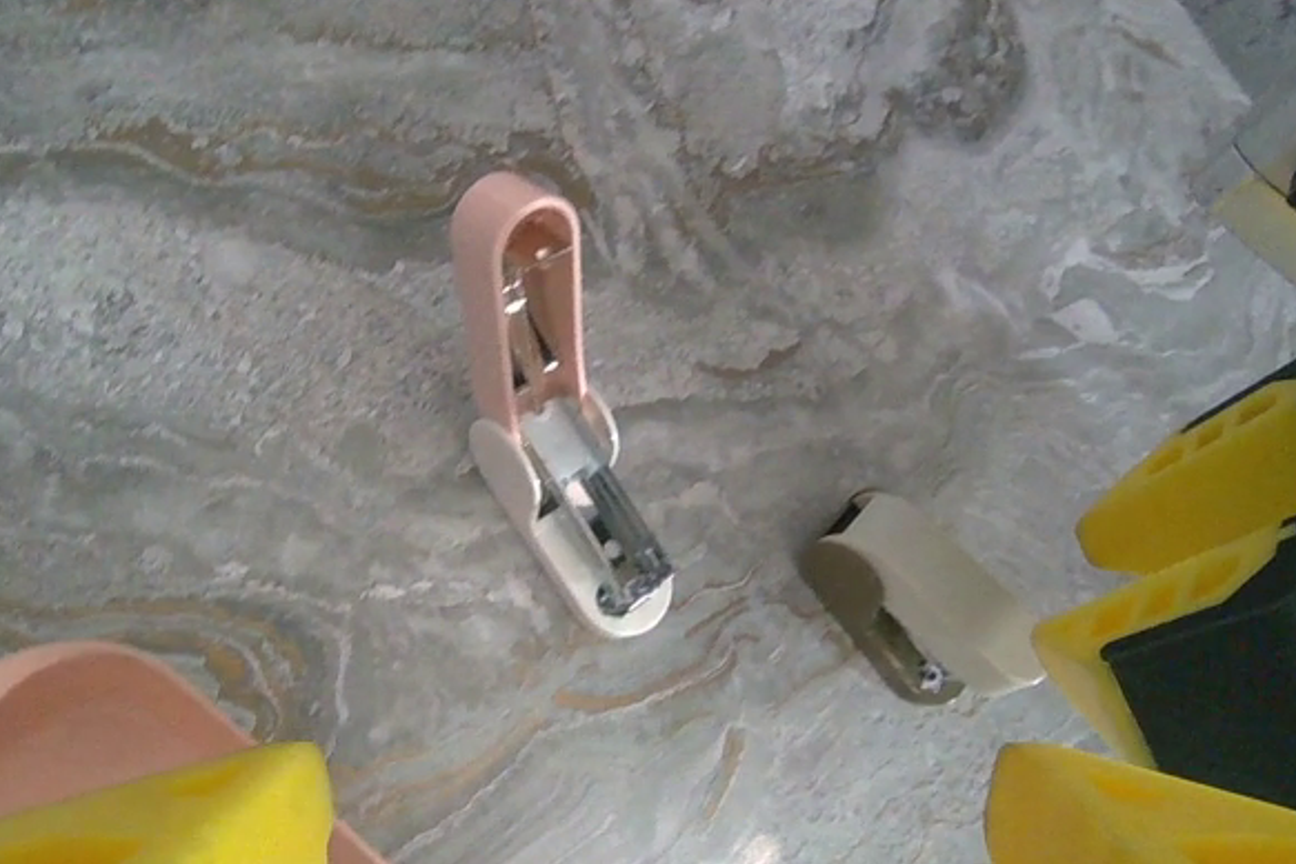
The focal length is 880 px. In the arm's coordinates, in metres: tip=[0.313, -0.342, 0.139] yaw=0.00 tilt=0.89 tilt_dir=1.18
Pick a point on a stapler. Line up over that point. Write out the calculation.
Stapler: pixel (559, 432)
Going straight down, the gripper lands at: (435, 789)
Gap right in the image ~ 0.017 m
Gap up in the image ~ 0.080 m
Image right, in the arm's axes = (cos(yaw), sin(yaw)) = (cos(0.00), sin(0.00)) = (1.000, 0.000)
Image up, in the arm's axes = (-sin(yaw), cos(yaw)) = (0.000, 1.000)
Move = gap right * image right + gap up * image up = 0.017 * (1.000, 0.000) + 0.080 * (0.000, 1.000) = (0.017, 0.080) m
New position = tip + move = (0.313, -0.342) + (0.017, 0.080) = (0.330, -0.262) m
Length of the move = sqrt(0.017**2 + 0.080**2) = 0.082 m
Lined up already (within 0.02 m)? 0.082 >= 0.02, so no
